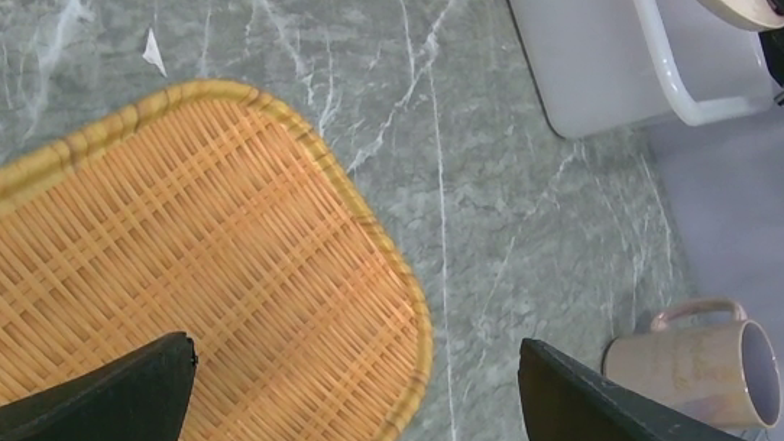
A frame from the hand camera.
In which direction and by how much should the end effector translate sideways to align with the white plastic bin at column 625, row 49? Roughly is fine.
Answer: For the white plastic bin at column 625, row 49: 20 centimetres right.
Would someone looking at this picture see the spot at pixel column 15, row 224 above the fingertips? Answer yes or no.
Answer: Yes.
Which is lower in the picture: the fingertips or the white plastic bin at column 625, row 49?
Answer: In the picture, the fingertips appear lower than the white plastic bin at column 625, row 49.
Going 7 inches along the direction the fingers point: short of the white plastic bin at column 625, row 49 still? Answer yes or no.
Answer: Yes.
